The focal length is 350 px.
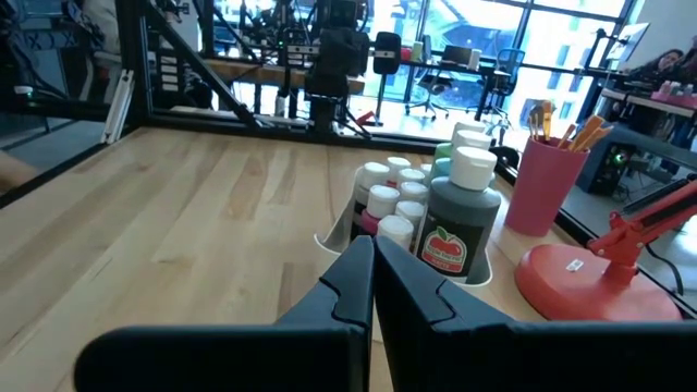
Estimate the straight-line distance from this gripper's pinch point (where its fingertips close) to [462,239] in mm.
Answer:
147

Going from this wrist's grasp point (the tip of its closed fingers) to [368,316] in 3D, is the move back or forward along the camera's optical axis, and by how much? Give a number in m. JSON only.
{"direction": "back", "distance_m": 0.047}

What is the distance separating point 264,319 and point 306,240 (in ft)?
0.429

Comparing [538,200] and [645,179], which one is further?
[645,179]

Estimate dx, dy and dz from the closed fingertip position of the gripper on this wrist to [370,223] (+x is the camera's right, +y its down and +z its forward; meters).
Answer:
(0.011, 0.010, 0.210)

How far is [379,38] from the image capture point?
1.849ft

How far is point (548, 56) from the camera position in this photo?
4.601 metres

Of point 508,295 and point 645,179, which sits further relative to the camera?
point 645,179

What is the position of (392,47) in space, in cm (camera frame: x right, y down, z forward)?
(7.4, -23.2, 56.7)

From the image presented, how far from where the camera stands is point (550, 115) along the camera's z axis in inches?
19.50

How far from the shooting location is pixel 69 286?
302mm

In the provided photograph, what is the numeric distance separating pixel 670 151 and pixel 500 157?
2.882 meters

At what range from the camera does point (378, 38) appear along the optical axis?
56.4cm

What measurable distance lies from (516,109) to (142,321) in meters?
5.431

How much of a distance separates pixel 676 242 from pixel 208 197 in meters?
3.194

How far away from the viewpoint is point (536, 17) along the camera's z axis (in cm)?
448.6

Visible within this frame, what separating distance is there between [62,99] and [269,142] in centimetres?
43.1

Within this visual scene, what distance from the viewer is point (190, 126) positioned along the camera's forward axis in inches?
28.30

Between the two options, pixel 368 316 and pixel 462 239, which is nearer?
pixel 368 316

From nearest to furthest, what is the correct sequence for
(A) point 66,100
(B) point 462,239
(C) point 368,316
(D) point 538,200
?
(C) point 368,316 < (B) point 462,239 < (D) point 538,200 < (A) point 66,100

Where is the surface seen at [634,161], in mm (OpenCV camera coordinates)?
(2461, -261, 2999)

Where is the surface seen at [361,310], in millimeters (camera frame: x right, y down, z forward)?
(3, 21, 63)

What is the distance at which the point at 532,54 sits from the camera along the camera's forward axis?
463.6 centimetres

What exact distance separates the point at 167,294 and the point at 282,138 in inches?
18.81

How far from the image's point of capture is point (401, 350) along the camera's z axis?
81mm

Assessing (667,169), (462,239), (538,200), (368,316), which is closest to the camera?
(368,316)

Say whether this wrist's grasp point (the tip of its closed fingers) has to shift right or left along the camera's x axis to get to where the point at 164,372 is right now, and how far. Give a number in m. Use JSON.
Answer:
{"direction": "left", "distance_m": 0.029}
